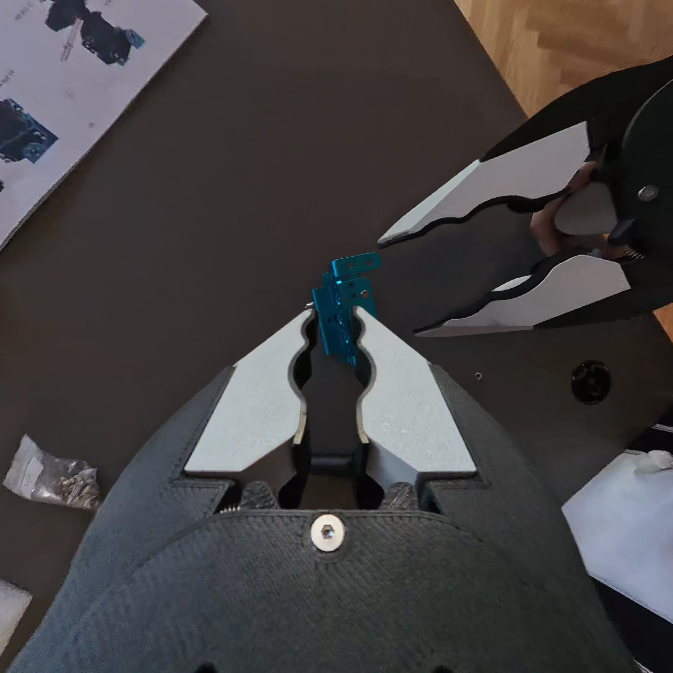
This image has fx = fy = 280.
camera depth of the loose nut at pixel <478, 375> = 8 in
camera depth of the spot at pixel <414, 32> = 8 in
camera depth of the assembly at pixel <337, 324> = 6 in
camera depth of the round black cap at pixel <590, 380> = 9 in
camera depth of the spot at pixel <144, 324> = 7 in
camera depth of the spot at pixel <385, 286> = 8 in
